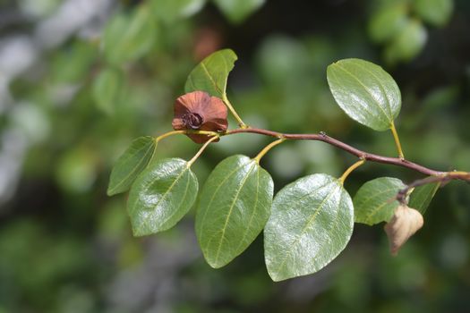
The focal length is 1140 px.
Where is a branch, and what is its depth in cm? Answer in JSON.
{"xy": [357, 152], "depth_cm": 37.5}
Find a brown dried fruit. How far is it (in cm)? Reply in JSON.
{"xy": [200, 114], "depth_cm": 37.6}
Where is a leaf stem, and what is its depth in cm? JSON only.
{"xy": [397, 140], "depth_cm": 38.9}
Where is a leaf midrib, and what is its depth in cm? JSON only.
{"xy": [231, 210], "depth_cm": 37.1}
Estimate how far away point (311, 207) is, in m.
0.368
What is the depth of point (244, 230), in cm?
36.8
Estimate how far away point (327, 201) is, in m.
0.370
